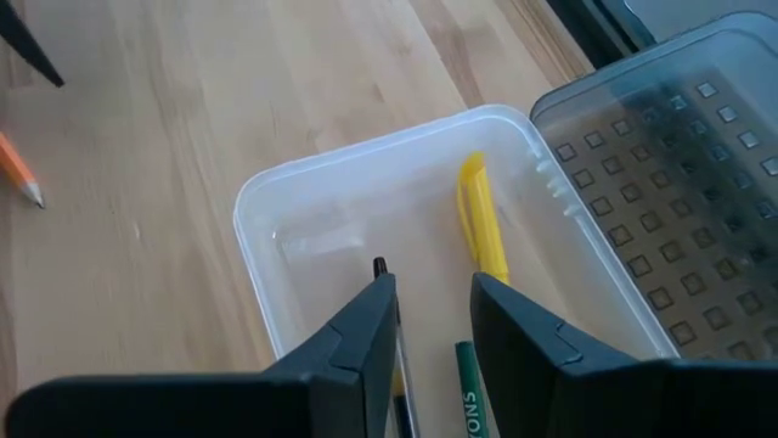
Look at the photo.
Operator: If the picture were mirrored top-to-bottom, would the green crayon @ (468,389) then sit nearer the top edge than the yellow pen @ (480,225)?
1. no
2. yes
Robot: 2
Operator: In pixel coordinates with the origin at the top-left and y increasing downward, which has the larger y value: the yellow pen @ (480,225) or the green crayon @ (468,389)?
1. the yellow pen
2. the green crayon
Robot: 2
